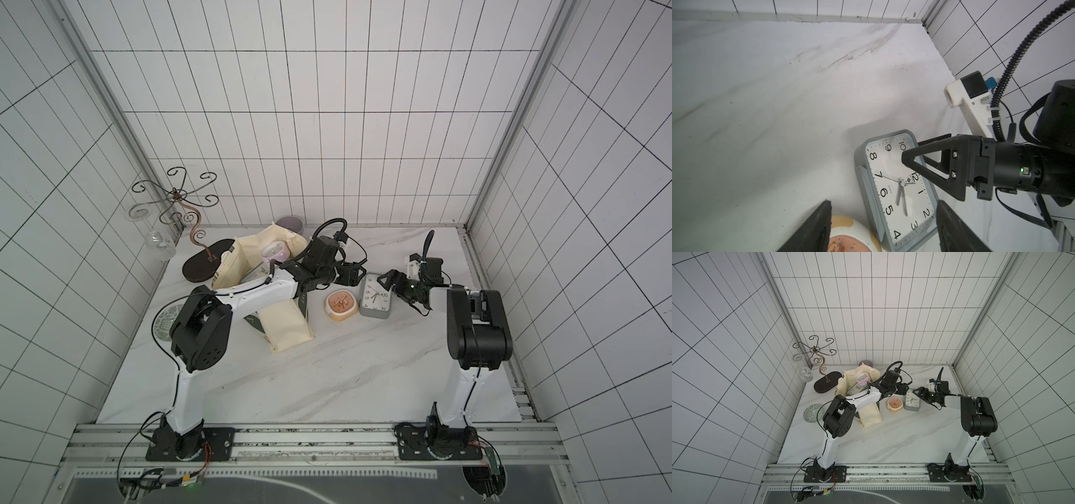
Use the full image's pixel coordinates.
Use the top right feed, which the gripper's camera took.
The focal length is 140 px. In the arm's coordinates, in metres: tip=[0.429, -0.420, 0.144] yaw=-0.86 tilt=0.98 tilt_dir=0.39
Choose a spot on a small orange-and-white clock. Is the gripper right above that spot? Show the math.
Small orange-and-white clock: pixel (846, 238)
Spot straight below the gripper: (844, 202)
Error right in the picture ≈ -0.002 m
Error up in the picture ≈ -0.031 m
Picture right, in the arm's axes = (cos(yaw), sin(yaw)) = (cos(-0.86), sin(-0.86)) = (0.652, -0.758)
Picture up, in the arm's axes = (-sin(yaw), cos(yaw)) = (0.758, 0.652)
Move = error right × picture right + error up × picture up = -0.002 × (0.652, -0.758) + (-0.031) × (0.758, 0.652) = (-0.025, -0.019) m
New position = tip + move = (0.429, -0.420) + (-0.025, -0.019) = (0.404, -0.439) m
Distance to move = √((-0.025)² + (-0.019)²) = 0.031 m
Lined up (within 0.02 m)? 0.031 ≥ 0.02, so no
